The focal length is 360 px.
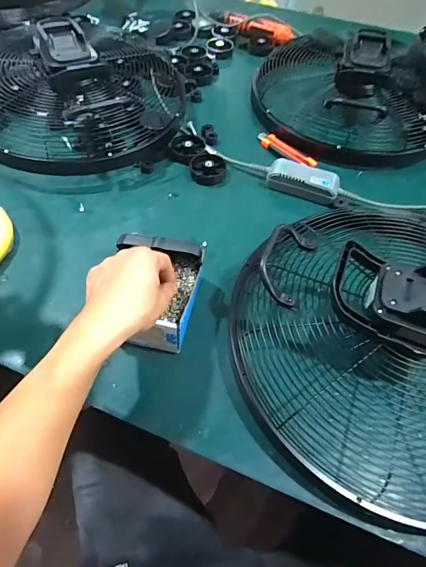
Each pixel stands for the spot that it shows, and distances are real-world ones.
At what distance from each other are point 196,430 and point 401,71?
0.885 meters

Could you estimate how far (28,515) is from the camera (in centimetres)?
29.0

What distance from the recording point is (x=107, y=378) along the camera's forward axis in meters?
0.457

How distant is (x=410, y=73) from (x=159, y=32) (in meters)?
0.612

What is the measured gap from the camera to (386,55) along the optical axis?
0.725 meters

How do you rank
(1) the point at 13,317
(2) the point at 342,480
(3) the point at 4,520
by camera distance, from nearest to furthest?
(3) the point at 4,520
(2) the point at 342,480
(1) the point at 13,317

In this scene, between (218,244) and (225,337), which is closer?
(225,337)

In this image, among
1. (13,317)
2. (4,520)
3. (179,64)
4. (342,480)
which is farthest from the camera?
(179,64)

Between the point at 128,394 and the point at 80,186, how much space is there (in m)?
0.395

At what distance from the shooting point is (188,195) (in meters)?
0.658

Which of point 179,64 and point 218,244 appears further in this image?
point 179,64

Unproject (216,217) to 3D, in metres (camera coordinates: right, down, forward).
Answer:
(0.005, -0.114, 0.632)

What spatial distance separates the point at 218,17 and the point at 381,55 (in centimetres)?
48.4

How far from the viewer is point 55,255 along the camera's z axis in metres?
0.564

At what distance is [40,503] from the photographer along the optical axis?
29.9 centimetres

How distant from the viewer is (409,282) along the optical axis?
43.6 cm

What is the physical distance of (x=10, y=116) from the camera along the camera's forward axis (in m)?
0.734

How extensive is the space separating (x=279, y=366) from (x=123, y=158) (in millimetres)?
447

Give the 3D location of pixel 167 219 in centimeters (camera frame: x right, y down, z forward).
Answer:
(-8.0, -11.1, 63.0)

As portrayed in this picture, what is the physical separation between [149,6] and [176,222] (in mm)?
789

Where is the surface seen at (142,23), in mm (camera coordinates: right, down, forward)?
(-189, -697, 980)

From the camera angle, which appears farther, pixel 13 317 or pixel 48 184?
pixel 48 184

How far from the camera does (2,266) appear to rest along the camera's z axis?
0.537m
